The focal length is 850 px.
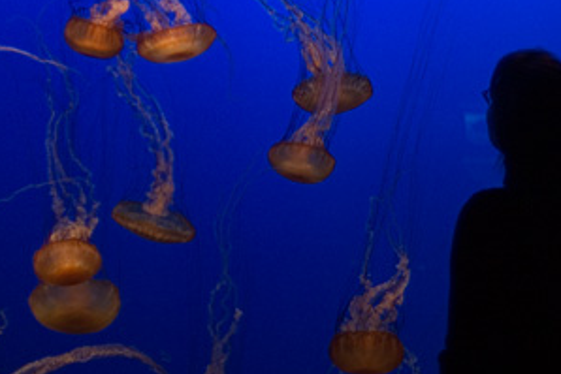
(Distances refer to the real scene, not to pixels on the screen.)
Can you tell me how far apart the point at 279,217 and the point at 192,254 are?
1.21 ft

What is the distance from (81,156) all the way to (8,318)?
26.8 inches

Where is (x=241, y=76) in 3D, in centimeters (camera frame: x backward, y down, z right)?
(-324, -43, -15)

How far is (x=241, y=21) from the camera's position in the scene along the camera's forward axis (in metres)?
3.19

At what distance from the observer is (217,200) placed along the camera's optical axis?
3.32 metres

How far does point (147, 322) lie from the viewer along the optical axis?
339cm

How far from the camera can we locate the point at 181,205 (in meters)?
3.29

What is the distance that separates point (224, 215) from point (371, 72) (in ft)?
2.62

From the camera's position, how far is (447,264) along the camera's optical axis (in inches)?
138

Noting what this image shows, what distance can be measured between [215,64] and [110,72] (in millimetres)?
394

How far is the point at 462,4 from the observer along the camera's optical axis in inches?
129

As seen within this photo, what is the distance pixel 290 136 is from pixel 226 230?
47 cm

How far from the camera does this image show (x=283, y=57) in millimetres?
3234

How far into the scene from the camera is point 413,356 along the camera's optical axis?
139 inches

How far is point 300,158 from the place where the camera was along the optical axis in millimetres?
3008

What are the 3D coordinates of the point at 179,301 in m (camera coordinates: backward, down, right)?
(-3.40, 0.45, -0.40)

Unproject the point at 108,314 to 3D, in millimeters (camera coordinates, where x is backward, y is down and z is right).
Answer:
(-3147, 462, -624)

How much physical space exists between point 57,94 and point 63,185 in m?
0.34
